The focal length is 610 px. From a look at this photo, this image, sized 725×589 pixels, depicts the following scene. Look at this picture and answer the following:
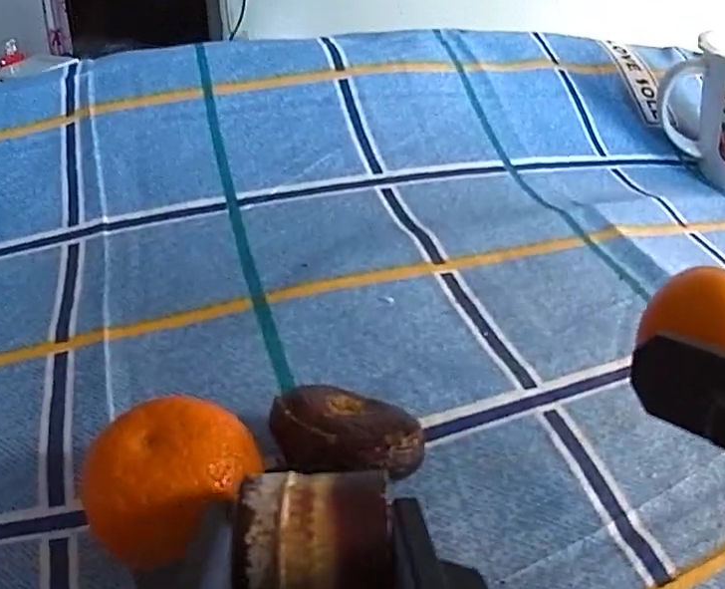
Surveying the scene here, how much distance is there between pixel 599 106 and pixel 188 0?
134.1 centimetres

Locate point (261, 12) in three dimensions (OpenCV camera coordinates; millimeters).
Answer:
(-254, -763, 1497)

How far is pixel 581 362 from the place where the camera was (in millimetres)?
209

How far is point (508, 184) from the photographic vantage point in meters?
0.320

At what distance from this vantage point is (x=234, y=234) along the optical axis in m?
0.270

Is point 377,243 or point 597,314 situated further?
point 377,243

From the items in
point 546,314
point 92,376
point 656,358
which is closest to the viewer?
point 656,358

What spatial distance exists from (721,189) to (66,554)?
0.414m

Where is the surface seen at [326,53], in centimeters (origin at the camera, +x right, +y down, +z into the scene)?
(-1.9, -14.4, 34.2)

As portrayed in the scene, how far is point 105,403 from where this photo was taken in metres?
0.183

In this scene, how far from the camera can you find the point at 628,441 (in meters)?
0.178

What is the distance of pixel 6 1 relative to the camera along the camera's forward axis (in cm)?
231.7

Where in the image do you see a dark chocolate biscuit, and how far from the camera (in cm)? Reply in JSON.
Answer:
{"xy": [344, 431], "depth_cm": 14.8}

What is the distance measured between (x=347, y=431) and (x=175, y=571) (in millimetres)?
67

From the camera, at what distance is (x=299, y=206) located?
0.947ft

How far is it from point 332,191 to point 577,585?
0.708 ft

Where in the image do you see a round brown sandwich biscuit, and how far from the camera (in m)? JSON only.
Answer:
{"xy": [313, 552], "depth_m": 0.100}

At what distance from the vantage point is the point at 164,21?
4.896 feet

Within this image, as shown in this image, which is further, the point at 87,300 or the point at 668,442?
the point at 87,300
